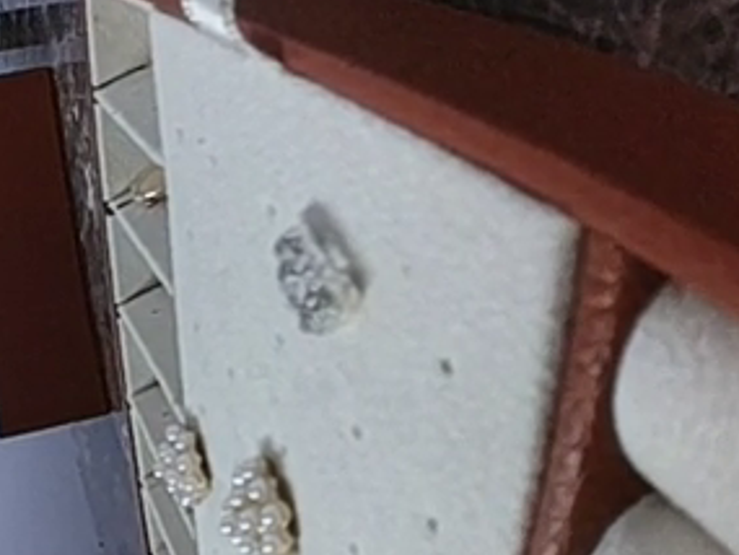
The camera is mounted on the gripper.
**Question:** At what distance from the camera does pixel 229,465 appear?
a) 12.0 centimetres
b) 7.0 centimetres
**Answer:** a)

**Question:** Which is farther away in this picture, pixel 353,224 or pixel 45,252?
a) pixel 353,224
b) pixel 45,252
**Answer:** b)

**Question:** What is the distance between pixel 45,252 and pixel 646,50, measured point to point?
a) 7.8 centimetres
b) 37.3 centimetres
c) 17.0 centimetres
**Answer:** b)

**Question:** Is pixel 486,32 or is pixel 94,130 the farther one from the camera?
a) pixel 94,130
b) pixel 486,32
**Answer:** a)

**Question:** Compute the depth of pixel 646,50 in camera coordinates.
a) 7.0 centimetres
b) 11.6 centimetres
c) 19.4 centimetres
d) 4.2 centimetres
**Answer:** a)

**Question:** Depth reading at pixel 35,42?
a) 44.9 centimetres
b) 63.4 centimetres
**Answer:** a)

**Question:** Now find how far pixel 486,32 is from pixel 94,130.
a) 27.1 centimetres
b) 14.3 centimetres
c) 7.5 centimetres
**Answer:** a)

